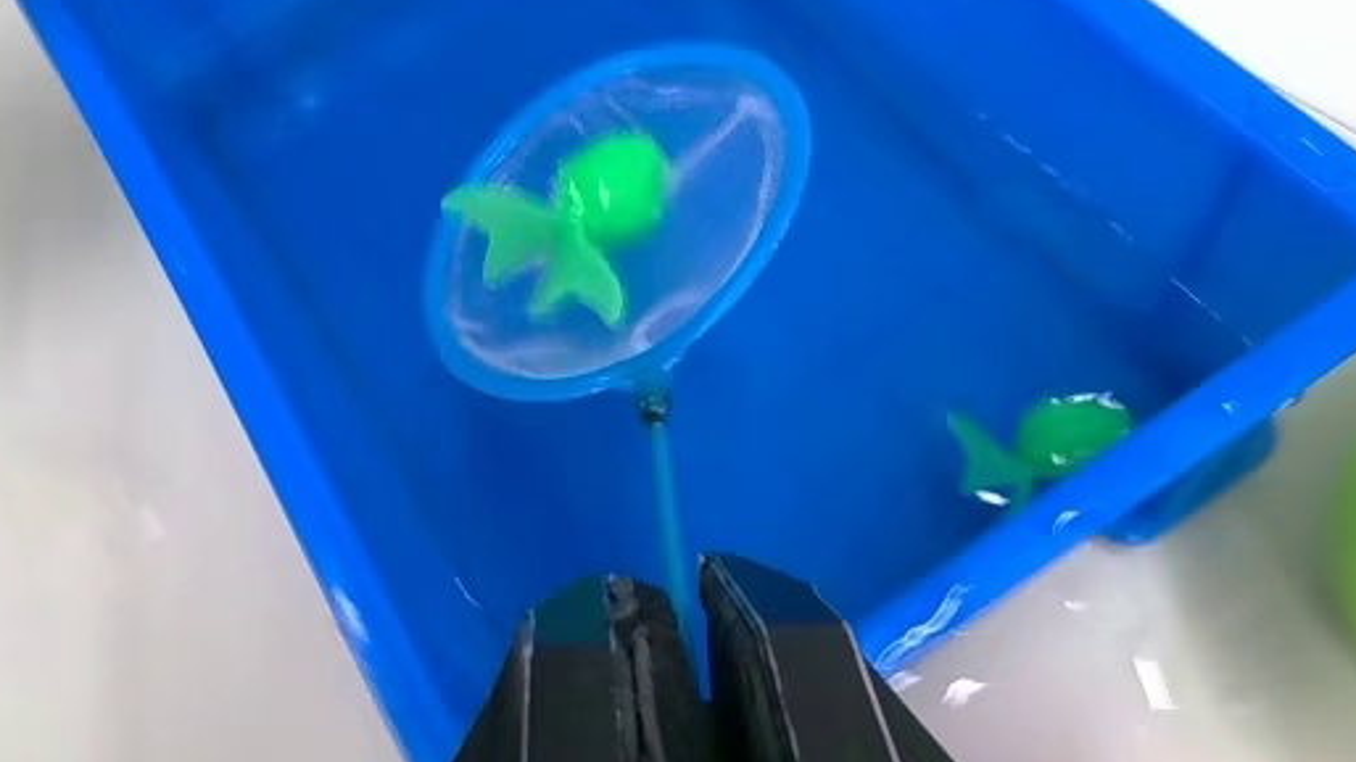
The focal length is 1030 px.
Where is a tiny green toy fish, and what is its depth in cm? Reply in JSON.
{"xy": [605, 204], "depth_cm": 18.7}
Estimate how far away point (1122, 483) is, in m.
0.179
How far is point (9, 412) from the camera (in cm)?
33.5
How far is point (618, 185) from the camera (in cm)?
18.6
